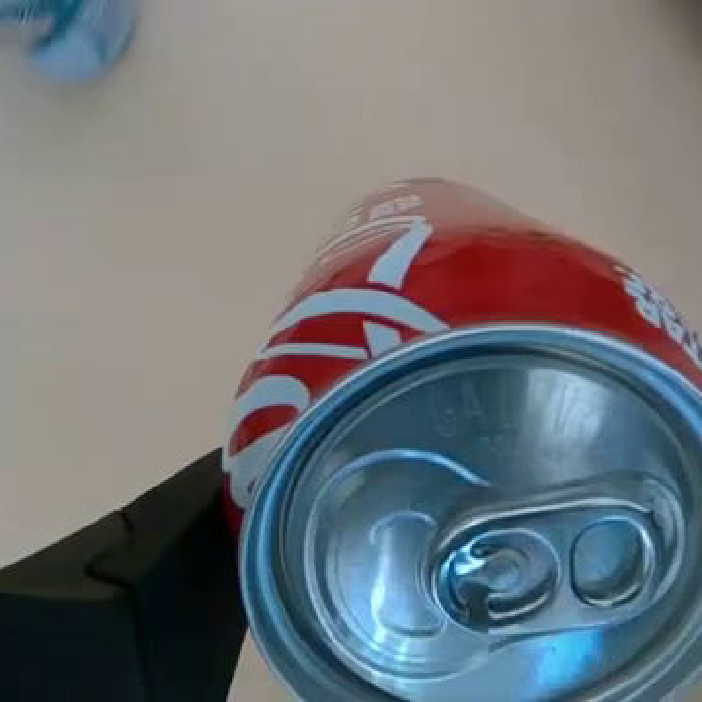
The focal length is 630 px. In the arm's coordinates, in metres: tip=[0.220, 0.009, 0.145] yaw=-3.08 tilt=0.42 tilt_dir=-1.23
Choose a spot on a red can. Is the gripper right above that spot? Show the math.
Red can: at (439, 262)
Spot straight below the gripper: (466, 460)
Gap right in the image ≈ -0.002 m
Gap up in the image ≈ 0.028 m
Image right, in the arm's axes = (cos(yaw), sin(yaw)) = (cos(-3.08), sin(-3.08)) = (-0.998, -0.062)
Image up, in the arm's axes = (-sin(yaw), cos(yaw)) = (0.062, -0.998)
Move = gap right · image right + gap up · image up = -0.002 · (-0.998, -0.062) + 0.028 · (0.062, -0.998) = (0.004, -0.028) m
New position = tip + move = (0.220, 0.009) + (0.004, -0.028) = (0.224, -0.019) m
Length of the move = √(0.004² + (-0.028)²) = 0.028 m
Lined up (within 0.02 m)? 0.028 ≥ 0.02, so no
